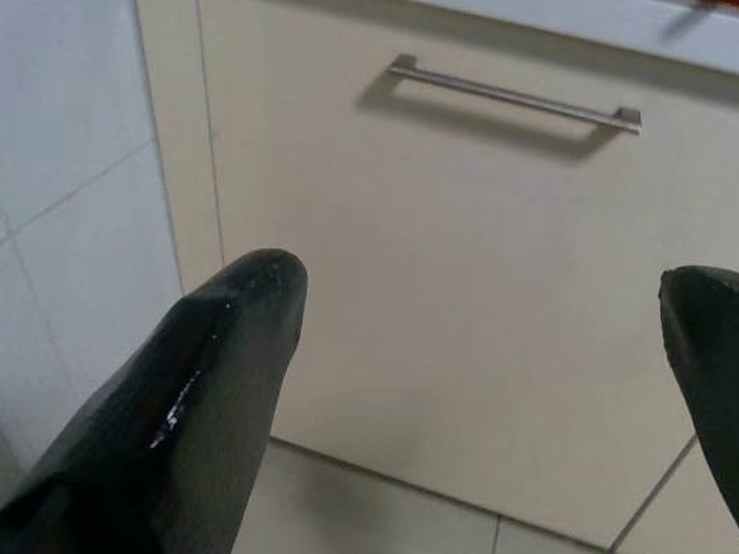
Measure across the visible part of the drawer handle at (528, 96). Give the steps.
True size ≈ 19.5 cm
Opposite edges: (390, 63), (640, 123)
Apparent size = √((640 - 390)² + (123 - 63)²) = 257 px
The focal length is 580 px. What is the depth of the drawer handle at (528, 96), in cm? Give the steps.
Depth = focal length · true size / apparent size = 580 · 19.5 / 257 = 44.0 cm
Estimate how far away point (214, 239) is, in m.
0.621
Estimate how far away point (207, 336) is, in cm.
7.0
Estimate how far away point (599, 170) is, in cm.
46.9
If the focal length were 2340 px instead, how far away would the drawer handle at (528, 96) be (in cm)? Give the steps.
Depth = focal length · true size / apparent size = 2340 · 19.5 / 257 = 177.5 cm
